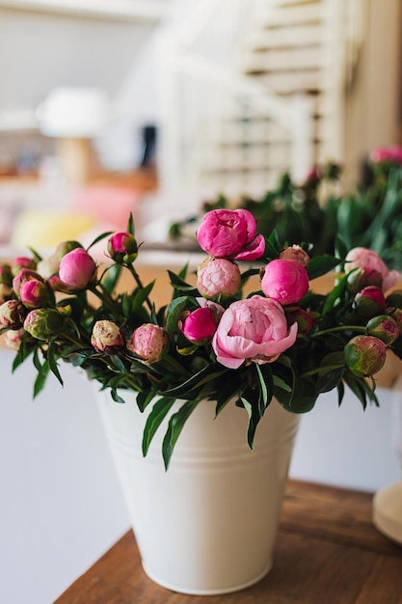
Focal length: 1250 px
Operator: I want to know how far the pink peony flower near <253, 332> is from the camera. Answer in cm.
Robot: It's about 111.9 centimetres away.
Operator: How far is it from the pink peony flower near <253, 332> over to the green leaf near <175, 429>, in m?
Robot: About 0.163 metres apart.
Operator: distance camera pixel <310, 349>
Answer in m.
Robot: It's about 1.271 metres away.
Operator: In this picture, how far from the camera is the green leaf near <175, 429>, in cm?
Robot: Maybe 122.9 centimetres.
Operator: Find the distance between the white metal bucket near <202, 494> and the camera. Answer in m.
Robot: 1.290 metres, roughly.
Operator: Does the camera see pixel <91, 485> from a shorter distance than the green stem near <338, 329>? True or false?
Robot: False.
